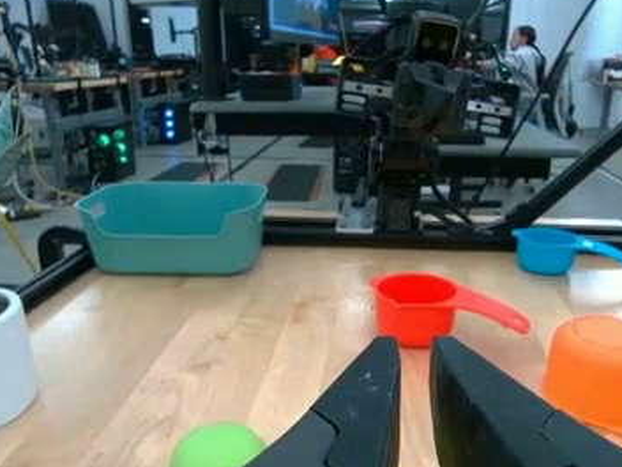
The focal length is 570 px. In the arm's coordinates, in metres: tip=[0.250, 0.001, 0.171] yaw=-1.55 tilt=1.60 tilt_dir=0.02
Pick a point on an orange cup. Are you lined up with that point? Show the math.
Orange cup: pixel (603, 379)
Where the gripper would land if lowered straight down: below the picture
Gap right in the picture ~ 0.146 m
Gap up in the picture ~ 0.232 m
Picture right, in the arm's axes = (cos(yaw), sin(yaw)) = (cos(-1.55), sin(-1.55)) = (0.021, -1.000)
Picture up, in the arm's axes = (-sin(yaw), cos(yaw)) = (1.000, 0.021)
Move = gap right * picture right + gap up * picture up = 0.146 * (0.021, -1.000) + 0.232 * (1.000, 0.021) = (0.235, -0.141) m
Target = tip + move = (0.250, 0.001) + (0.235, -0.141) = (0.485, -0.140) m
Length of the move = sqrt(0.235**2 + (-0.141)**2) = 0.274 m
Lined up (within 0.02 m)? 0.274 >= 0.02, so no
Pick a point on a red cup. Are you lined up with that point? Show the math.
Red cup: pixel (416, 322)
Where the gripper would land if lowered straight down: below the picture
Gap right in the picture ~ 0.035 m
Gap up in the picture ~ 0.353 m
Picture right, in the arm's axes = (cos(yaw), sin(yaw)) = (cos(-1.55), sin(-1.55)) = (0.021, -1.000)
Picture up, in the arm's axes = (-sin(yaw), cos(yaw)) = (1.000, 0.021)
Move = gap right * picture right + gap up * picture up = 0.035 * (0.021, -1.000) + 0.353 * (1.000, 0.021) = (0.354, -0.028) m
Target = tip + move = (0.250, 0.001) + (0.354, -0.028) = (0.604, -0.027) m
Length of the move = sqrt(0.354**2 + (-0.028)**2) = 0.355 m
Lined up (within 0.02 m)? 0.355 >= 0.02, so no
